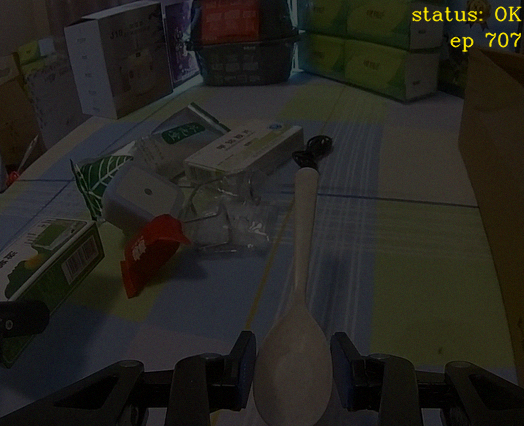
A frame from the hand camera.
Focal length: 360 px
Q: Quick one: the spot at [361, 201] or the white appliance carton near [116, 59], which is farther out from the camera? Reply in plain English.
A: The white appliance carton near [116, 59] is more distant.
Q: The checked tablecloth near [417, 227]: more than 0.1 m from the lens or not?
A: Yes
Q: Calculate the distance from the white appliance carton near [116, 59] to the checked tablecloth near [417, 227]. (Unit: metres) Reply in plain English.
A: Approximately 0.521 m.
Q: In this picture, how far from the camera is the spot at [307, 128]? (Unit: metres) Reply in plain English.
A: About 0.471 m from the camera.
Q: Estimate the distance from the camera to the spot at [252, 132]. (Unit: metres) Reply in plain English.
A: I'd say 0.410 m.
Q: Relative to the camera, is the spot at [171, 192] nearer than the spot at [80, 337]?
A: No
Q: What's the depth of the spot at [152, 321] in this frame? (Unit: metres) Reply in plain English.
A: I'd estimate 0.234 m.
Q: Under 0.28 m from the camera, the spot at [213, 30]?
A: No
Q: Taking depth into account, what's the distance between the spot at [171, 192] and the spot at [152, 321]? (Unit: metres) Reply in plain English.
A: Roughly 0.129 m.
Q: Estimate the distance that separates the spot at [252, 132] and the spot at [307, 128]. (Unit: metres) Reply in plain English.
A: Looks like 0.094 m.
